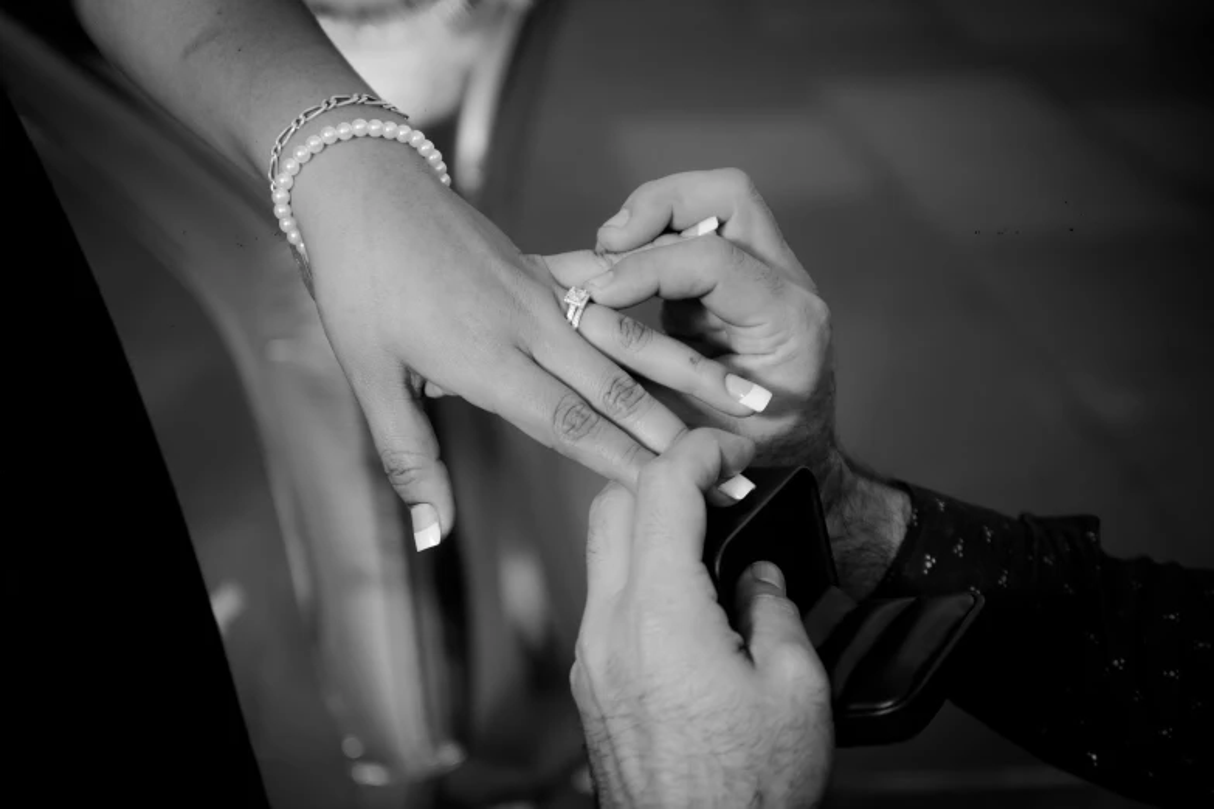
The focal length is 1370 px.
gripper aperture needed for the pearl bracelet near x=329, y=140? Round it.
6 centimetres.
